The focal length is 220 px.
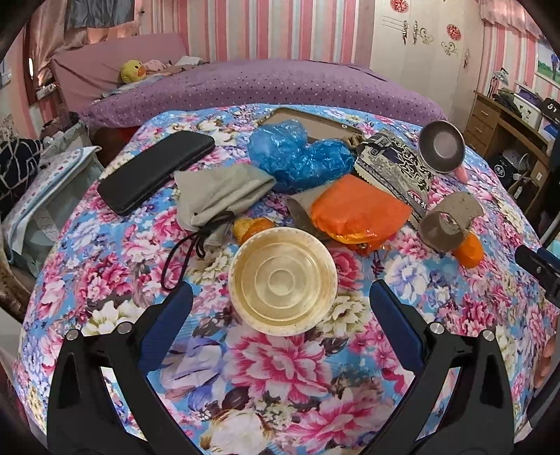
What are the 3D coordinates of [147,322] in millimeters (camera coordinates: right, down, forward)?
(-52, 39, 67)

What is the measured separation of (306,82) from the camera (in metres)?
0.78

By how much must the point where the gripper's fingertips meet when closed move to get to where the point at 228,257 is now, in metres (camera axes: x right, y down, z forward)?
(-0.037, -0.010, 0.022)

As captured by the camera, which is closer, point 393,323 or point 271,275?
point 393,323

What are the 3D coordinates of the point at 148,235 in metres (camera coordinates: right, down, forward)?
(-0.112, 0.010, 0.161)

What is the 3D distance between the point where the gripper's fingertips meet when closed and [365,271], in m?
0.06

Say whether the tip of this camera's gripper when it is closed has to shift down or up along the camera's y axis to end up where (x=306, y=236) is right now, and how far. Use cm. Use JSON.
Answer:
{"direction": "up", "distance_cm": 2.7}

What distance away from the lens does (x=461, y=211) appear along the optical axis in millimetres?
129

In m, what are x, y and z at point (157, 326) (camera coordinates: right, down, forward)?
(-0.049, 0.041, 0.069)

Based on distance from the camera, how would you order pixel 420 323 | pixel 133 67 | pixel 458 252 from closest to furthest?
1. pixel 420 323
2. pixel 458 252
3. pixel 133 67

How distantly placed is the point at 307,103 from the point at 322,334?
0.90 meters

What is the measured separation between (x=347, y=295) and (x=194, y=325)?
0.10 m

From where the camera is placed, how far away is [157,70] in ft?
4.45

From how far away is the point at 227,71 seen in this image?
97.4 centimetres

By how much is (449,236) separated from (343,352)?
12.7 cm

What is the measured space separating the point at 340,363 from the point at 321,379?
0.049 feet

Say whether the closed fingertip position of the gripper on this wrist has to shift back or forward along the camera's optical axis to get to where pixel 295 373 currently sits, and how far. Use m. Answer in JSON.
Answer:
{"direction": "back", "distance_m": 0.031}

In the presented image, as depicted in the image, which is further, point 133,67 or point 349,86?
point 133,67

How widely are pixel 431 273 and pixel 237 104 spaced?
3.040 ft

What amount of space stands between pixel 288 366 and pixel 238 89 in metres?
0.94

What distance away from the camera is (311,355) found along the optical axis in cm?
10.8

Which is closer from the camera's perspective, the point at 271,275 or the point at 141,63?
the point at 271,275

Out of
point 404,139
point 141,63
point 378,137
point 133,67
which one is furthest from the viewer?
point 141,63

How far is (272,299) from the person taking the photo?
4.67 inches

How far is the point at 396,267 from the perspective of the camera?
14.5cm

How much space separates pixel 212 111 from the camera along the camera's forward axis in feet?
1.14

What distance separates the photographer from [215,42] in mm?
1927
